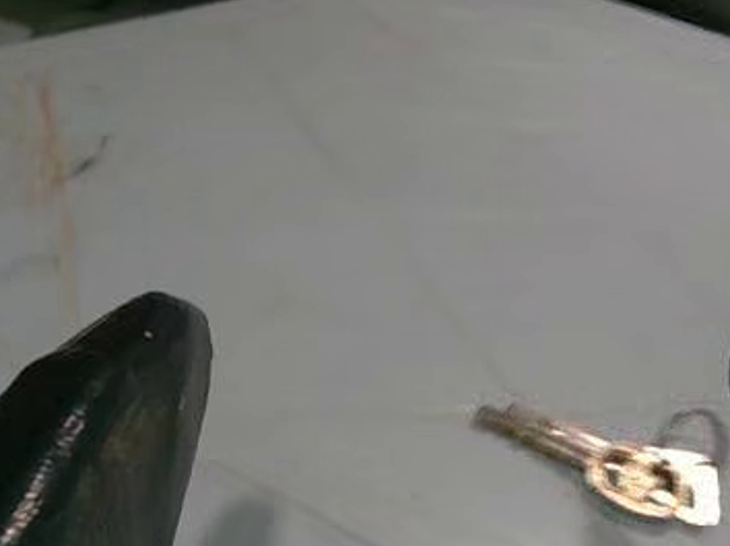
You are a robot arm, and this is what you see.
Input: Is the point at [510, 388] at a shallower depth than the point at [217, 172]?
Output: Yes
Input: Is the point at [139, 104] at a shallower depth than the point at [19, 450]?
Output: No
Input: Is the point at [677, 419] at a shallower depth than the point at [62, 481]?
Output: No
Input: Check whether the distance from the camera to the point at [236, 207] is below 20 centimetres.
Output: No
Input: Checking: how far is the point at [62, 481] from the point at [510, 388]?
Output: 17.9 centimetres
